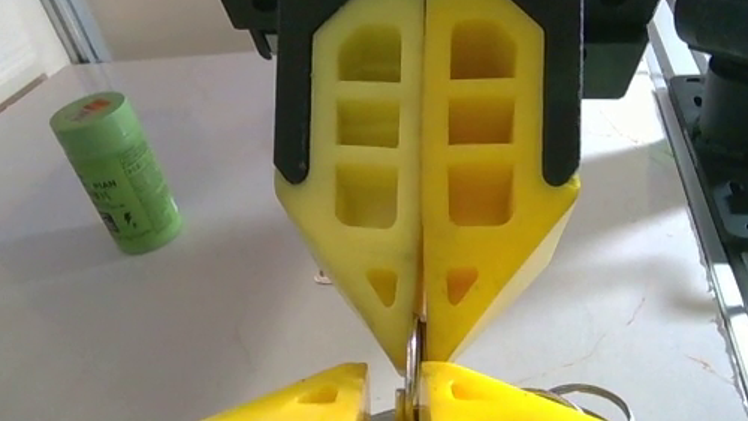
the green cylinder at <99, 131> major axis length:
11.4 centimetres
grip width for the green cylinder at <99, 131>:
4.9 centimetres
